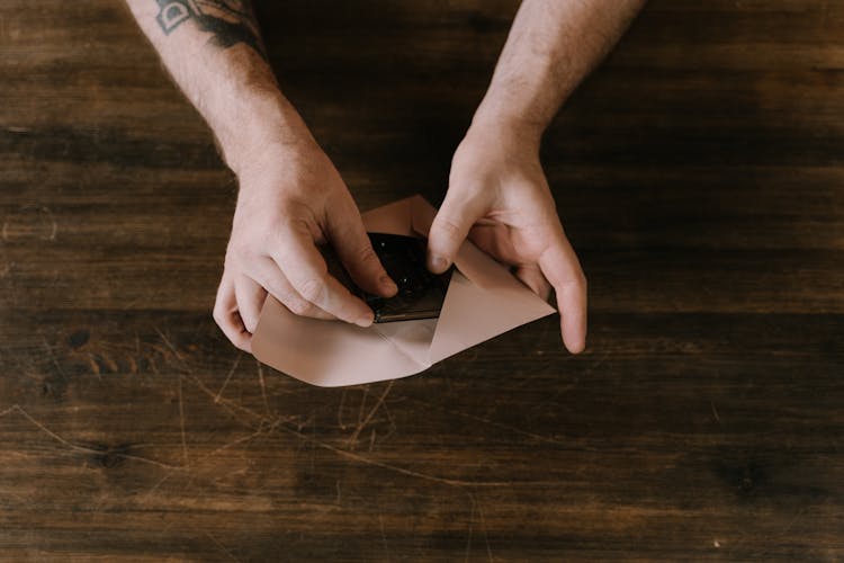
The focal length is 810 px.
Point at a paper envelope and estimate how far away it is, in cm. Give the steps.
Pixel: (398, 340)
Edge pixels: (261, 360), (520, 282)
Size in the image = √((520 - 261)² + (360 - 282)²) = 270 px
Actual size ≈ 21.5 cm
Depth = focal length × actual size / size in the image = 810 × 21.5 / 270 = 64.5 cm
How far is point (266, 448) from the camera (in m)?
0.722
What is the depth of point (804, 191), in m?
0.763
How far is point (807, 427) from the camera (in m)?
0.730
